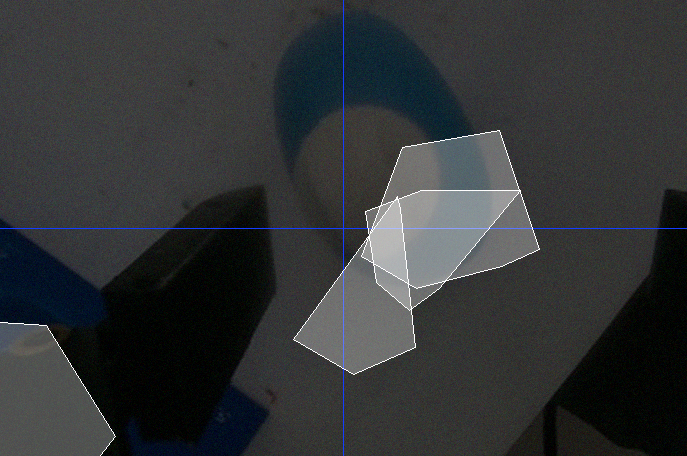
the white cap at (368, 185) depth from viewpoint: 10 cm
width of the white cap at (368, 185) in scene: 3 cm
